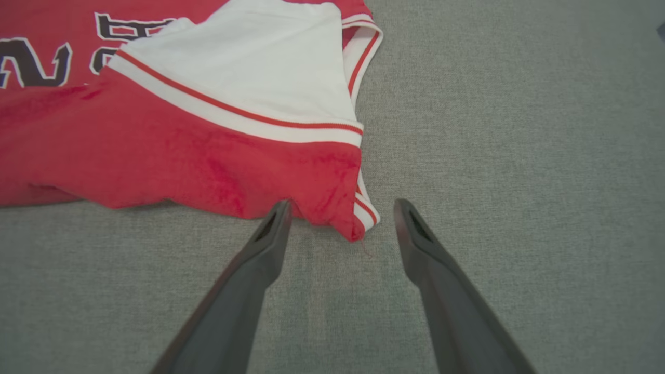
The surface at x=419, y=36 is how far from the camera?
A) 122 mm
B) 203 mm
B)
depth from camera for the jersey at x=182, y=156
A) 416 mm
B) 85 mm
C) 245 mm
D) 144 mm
D)
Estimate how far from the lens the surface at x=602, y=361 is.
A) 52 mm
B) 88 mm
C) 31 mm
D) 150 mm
D)
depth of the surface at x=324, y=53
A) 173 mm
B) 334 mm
A)
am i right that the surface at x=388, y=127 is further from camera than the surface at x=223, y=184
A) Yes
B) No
A)
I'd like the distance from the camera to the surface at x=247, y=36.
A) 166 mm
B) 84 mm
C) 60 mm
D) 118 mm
A)
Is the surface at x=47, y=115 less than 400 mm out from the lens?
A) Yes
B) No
A)
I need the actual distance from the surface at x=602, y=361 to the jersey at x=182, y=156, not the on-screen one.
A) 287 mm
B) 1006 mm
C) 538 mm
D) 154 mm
A)
